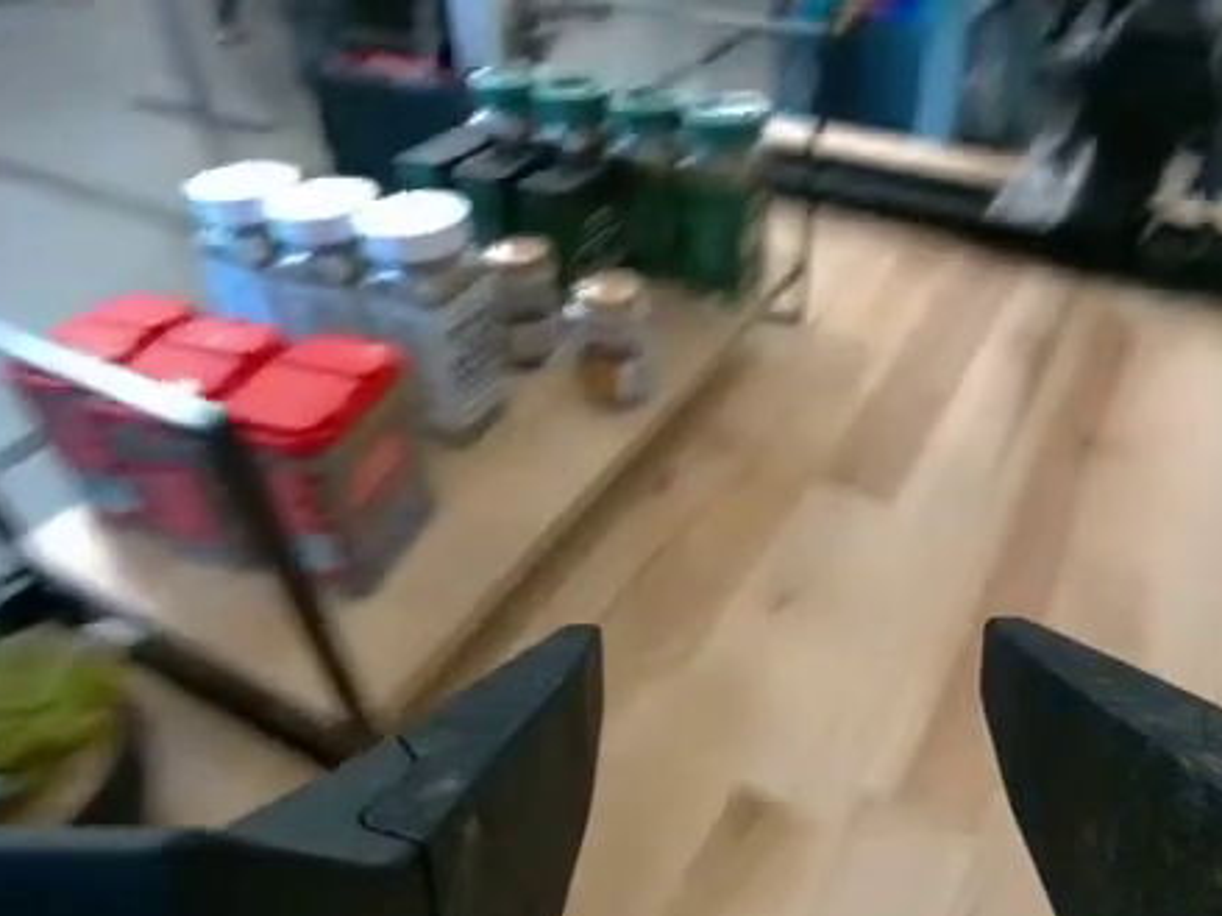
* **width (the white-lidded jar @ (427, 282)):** 5.3 cm
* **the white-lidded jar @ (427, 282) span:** 11.2 cm
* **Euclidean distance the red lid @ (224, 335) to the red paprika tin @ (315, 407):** 7.0 cm
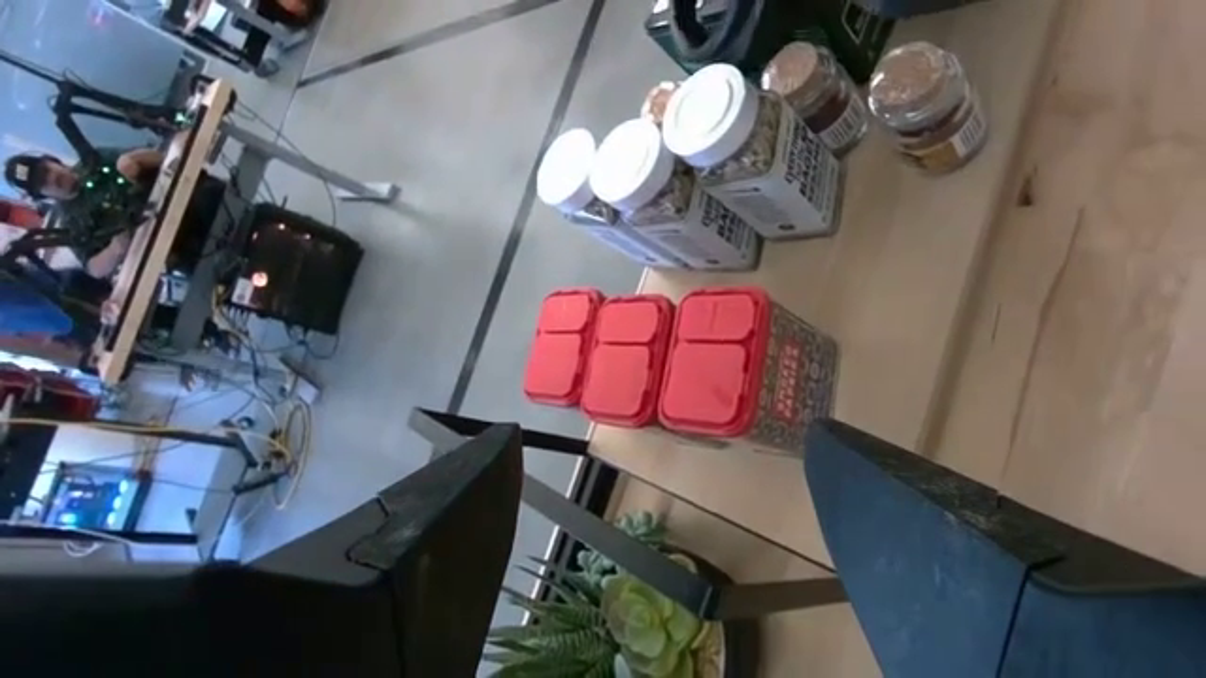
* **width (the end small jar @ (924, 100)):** 3.8 cm
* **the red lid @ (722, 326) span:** 6.4 cm
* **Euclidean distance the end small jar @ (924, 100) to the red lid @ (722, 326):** 13.0 cm
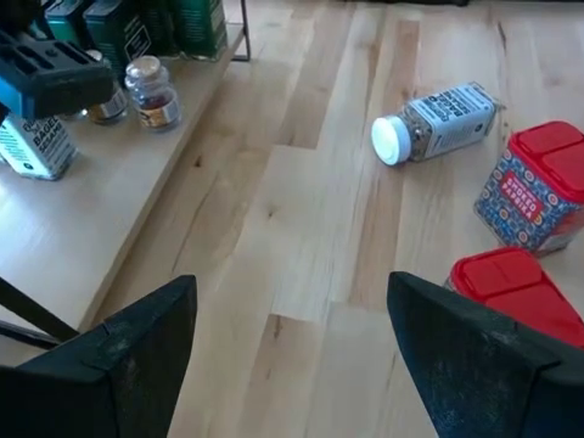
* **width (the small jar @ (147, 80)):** 3.8 cm
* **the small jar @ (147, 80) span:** 6.4 cm
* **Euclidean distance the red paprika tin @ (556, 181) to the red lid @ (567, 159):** 2.0 cm
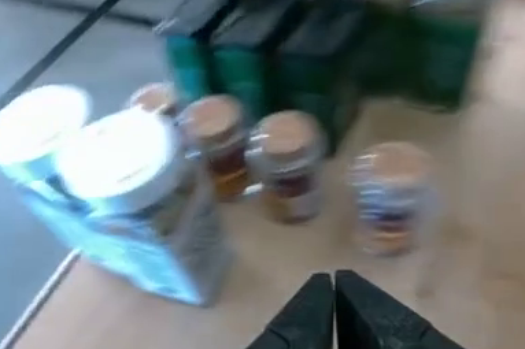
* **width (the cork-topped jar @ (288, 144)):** 3.7 cm
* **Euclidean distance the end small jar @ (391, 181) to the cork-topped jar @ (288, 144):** 5.6 cm
